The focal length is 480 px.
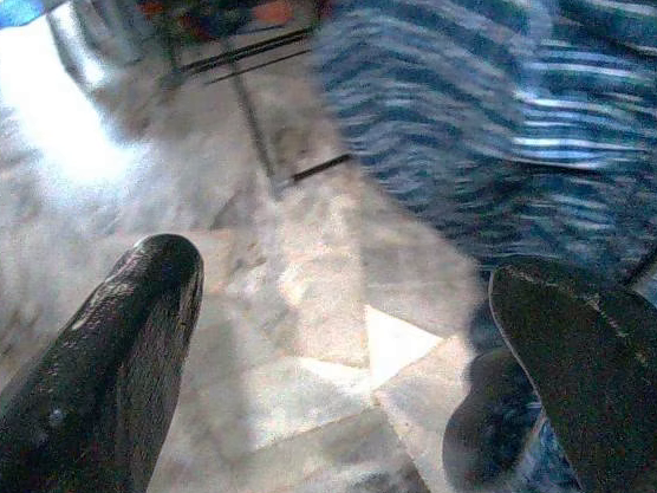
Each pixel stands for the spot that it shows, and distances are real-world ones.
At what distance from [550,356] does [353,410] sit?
78.3cm

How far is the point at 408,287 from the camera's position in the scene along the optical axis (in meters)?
0.99

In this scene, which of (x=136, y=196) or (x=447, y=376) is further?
(x=136, y=196)

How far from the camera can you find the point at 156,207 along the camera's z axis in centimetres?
121.4

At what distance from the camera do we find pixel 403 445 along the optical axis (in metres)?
0.78

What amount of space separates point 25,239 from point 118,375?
131.0 centimetres

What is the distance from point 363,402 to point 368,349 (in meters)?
0.10

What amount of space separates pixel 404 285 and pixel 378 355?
0.557 ft

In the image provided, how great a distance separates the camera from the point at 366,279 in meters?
1.01

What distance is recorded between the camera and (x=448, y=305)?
951 millimetres

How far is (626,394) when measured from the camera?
6.7 cm

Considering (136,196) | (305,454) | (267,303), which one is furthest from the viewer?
(136,196)

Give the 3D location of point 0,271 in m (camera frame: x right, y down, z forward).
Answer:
(-0.751, 0.057, 1.090)

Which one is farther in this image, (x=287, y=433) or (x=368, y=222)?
(x=368, y=222)

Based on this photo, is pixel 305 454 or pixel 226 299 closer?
pixel 305 454

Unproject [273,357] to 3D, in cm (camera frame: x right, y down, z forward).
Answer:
(-10.3, 20.8, 89.8)

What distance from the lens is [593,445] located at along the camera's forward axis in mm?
75

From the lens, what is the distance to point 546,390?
0.290 feet

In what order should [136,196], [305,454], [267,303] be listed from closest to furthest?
[305,454] < [267,303] < [136,196]

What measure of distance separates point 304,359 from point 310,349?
0.079ft

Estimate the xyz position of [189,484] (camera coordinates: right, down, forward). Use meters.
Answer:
(-0.219, 0.375, 0.756)

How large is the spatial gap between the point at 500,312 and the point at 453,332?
0.85 metres

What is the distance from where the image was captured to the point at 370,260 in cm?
104.2
